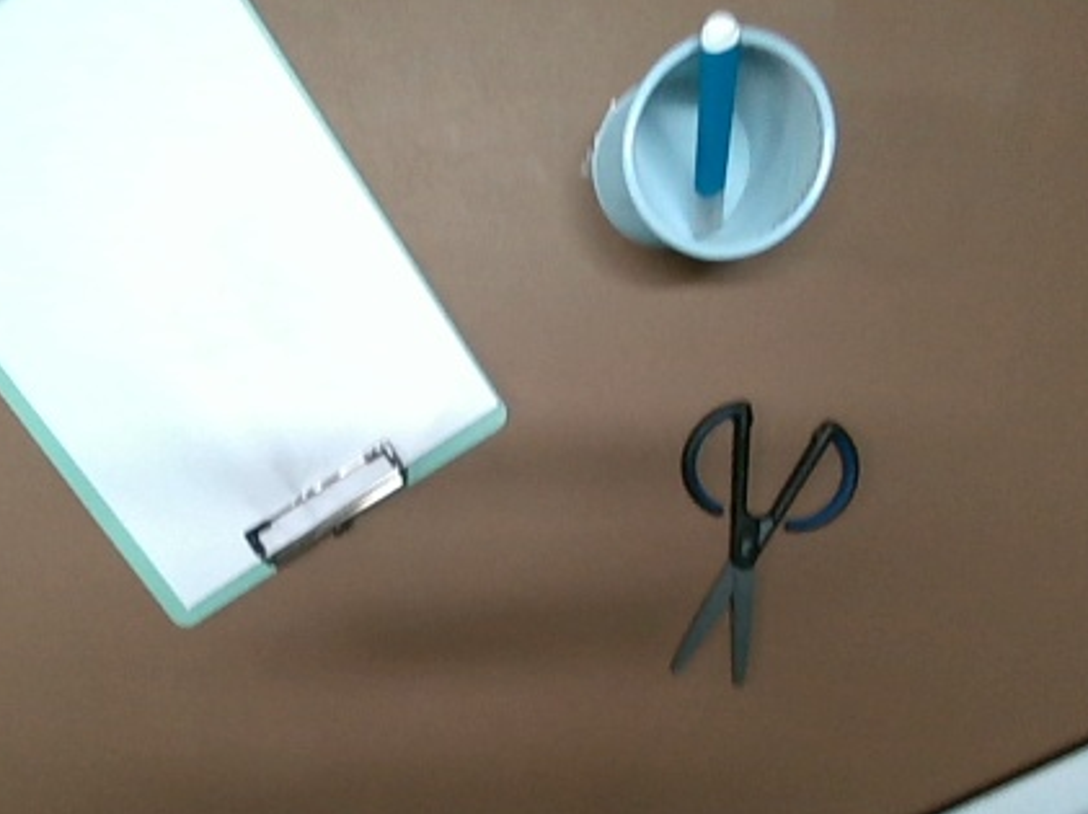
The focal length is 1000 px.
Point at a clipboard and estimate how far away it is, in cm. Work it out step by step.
Position in the image: (102, 174)
Edges: (4, 394), (336, 144)
Span in the image = √((336 − 4)² + (394 − 144)²) = 416 px
Actual span ≈ 21.9 cm
Depth = focal length × actual span / span in the image = 1000 × 21.9 / 416 = 52.6 cm
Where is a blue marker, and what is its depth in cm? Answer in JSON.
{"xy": [722, 34], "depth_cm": 39.2}
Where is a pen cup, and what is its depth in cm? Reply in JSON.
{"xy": [784, 96], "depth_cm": 43.7}
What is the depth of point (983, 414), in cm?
54.7
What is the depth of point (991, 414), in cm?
54.7
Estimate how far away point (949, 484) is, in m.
0.557
